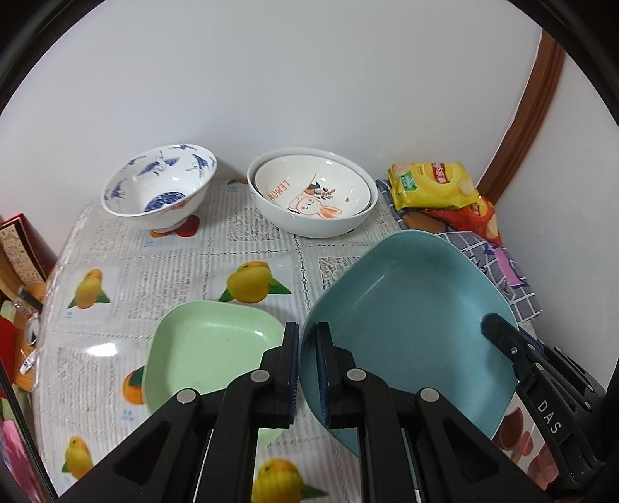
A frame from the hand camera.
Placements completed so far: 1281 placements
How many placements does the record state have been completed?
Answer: 1281 placements
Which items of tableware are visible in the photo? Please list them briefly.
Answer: Three bowls, a green plate and a blue plate
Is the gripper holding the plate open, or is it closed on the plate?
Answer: Closed on the plate
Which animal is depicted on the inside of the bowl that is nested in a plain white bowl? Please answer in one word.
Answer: Rabbit
does the worktop near (155, 279) sit closer to the lens than the blue plate near (406, 310) does
Answer: No.
